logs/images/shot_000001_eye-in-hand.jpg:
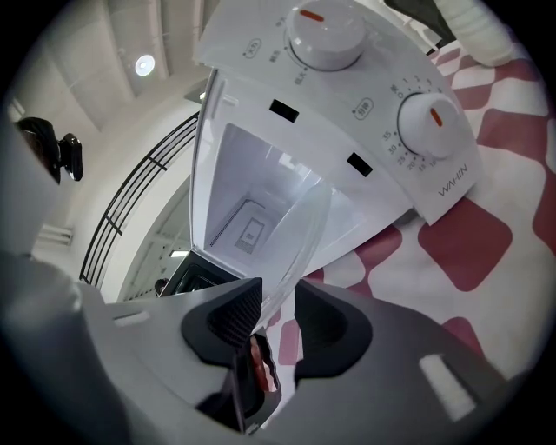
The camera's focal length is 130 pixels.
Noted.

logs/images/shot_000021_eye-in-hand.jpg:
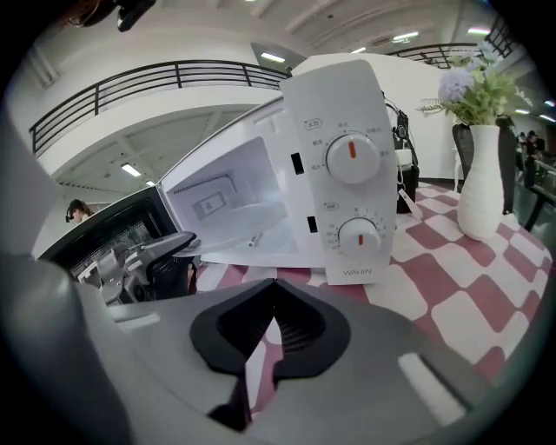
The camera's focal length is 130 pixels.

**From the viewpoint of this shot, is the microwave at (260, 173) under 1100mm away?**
yes

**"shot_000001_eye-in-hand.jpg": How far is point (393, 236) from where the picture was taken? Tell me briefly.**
Roughly 135mm from the viewpoint.

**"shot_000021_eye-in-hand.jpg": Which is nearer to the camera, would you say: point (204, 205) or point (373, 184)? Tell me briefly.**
Point (373, 184) sits closer.

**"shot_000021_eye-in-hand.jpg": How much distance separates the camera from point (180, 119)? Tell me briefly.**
Maybe 1769mm.

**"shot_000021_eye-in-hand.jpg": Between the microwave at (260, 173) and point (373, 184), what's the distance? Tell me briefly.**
I get 402mm.

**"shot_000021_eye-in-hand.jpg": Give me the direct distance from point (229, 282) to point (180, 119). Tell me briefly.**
Around 3027mm, point to point.

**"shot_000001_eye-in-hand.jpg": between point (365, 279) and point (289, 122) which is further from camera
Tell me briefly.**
Point (365, 279) sits farther back.

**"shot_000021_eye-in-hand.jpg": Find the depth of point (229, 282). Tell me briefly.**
Looks like 260mm.

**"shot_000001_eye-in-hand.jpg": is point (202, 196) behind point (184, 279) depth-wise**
no

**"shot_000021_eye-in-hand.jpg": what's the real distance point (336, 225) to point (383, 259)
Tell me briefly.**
Just about 76mm.

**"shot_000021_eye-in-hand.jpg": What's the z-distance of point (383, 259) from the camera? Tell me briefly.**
I'd say 127mm.

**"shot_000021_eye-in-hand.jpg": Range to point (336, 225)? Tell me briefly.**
129mm or so.

